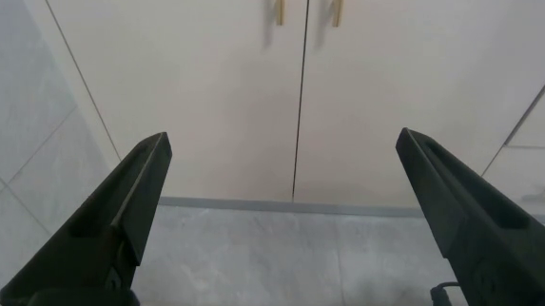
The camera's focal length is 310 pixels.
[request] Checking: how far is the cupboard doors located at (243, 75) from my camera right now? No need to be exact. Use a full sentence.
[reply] Measured from the camera, the cupboard doors located at (243, 75) is 52 cm away.
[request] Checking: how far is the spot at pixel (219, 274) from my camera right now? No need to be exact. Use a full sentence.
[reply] Measured from the camera, the spot at pixel (219, 274) is 74 cm away.
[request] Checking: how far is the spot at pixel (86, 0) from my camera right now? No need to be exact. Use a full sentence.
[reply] Measured from the camera, the spot at pixel (86, 0) is 44 cm away.
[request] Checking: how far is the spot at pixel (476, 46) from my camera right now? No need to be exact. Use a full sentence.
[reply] Measured from the camera, the spot at pixel (476, 46) is 48 cm away.
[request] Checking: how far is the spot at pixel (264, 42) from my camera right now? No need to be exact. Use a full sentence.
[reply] Measured from the camera, the spot at pixel (264, 42) is 48 cm away.
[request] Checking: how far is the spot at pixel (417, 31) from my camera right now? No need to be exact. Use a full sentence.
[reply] Measured from the camera, the spot at pixel (417, 31) is 46 cm away.
